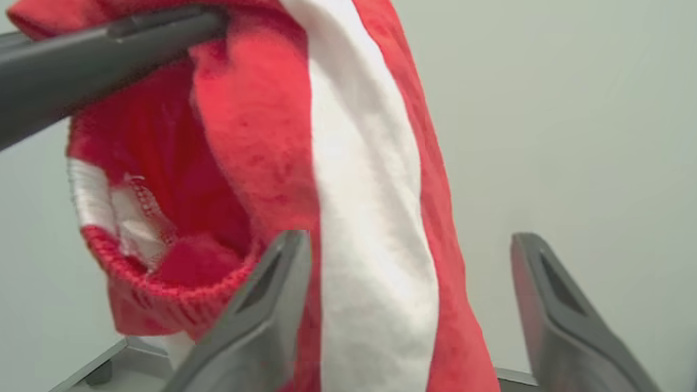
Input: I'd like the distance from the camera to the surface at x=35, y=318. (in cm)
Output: 75.7 cm
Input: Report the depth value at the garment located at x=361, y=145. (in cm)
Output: 13.9 cm
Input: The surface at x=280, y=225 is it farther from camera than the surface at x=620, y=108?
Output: no
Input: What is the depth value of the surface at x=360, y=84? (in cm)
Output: 13.9 cm
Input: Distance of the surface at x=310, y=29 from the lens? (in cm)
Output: 14.1 cm
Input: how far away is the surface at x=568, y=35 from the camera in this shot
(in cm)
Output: 60.3 cm
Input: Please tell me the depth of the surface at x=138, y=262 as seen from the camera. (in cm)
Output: 15.0 cm
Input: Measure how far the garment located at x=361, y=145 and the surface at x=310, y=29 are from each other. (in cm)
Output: 3.5 cm
